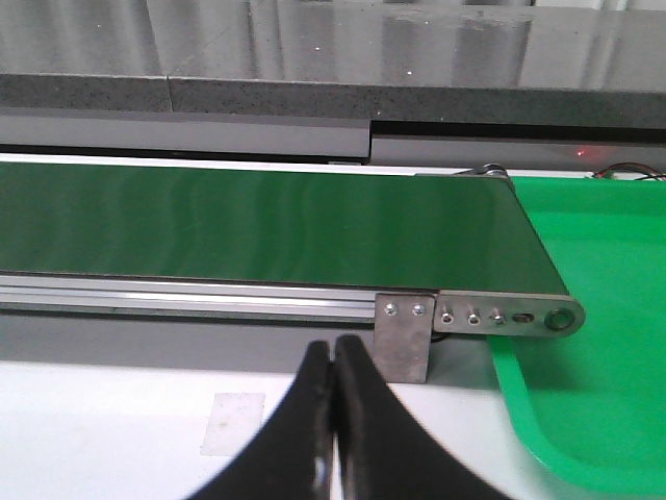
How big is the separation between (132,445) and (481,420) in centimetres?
19.8

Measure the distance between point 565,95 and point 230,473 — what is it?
1.845 feet

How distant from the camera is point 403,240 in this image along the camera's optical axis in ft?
1.100

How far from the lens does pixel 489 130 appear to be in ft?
1.917

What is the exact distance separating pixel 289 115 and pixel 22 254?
1.059 ft

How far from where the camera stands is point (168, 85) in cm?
55.6

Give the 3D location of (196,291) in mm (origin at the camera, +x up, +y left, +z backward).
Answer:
(-31, 77, -298)

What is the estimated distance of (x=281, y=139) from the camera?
1.973 feet

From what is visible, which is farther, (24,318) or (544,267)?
(24,318)

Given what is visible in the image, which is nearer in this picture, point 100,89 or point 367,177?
point 367,177

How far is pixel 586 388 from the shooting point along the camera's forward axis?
1.042ft

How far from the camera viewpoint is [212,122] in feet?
1.952

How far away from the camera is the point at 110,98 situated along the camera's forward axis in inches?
22.34

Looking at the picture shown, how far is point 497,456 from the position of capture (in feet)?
0.922

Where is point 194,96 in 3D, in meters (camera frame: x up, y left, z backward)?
(0.154, 0.148, -0.560)

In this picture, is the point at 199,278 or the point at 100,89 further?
the point at 100,89

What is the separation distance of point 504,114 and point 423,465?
0.537 m

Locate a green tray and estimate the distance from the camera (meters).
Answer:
[583,345], 0.350 meters
